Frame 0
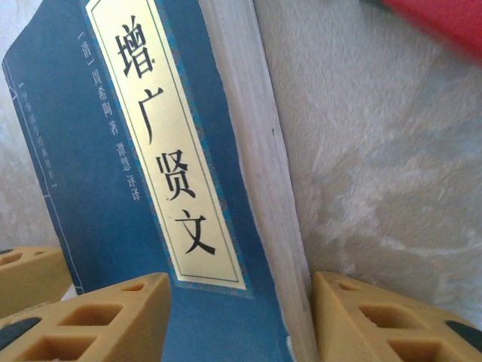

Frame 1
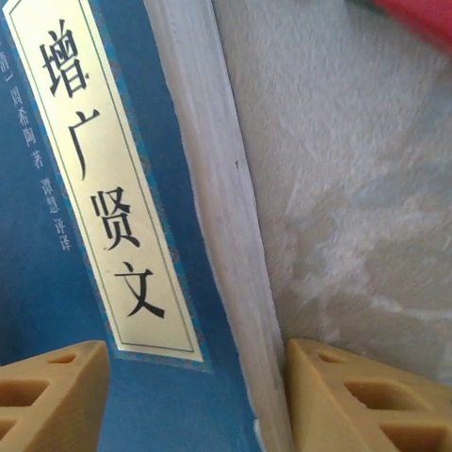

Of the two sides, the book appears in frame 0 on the left.
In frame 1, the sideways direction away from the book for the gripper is right.
